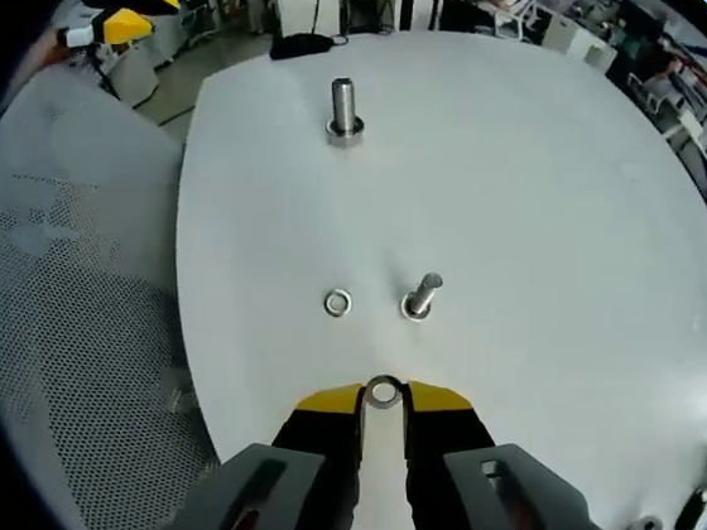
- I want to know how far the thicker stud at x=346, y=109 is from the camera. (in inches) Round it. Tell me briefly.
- Maybe 8 inches.
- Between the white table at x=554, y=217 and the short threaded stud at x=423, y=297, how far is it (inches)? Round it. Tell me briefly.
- Best guess: 7 inches.
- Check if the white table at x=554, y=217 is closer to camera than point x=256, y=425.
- no
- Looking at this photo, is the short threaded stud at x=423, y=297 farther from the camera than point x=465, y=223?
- no
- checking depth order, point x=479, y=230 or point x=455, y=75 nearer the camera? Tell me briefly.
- Point x=479, y=230 is closest.
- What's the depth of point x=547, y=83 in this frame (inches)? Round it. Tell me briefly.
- About 13 inches.
